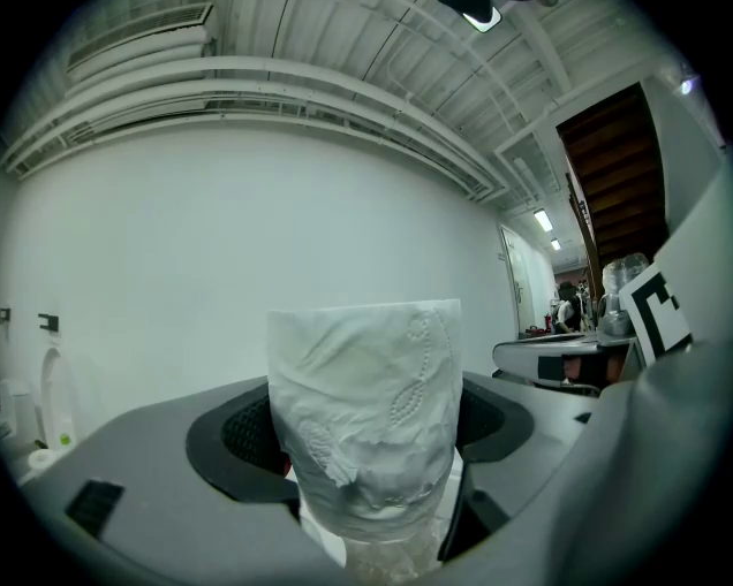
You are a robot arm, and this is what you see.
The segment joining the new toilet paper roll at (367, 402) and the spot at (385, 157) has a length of 2.033 metres.
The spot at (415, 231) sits 1.446 metres from the camera.
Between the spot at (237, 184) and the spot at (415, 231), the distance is 1.395 metres.
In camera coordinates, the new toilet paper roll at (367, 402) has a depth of 0.066 metres.
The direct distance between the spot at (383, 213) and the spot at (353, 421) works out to 1.439 metres.
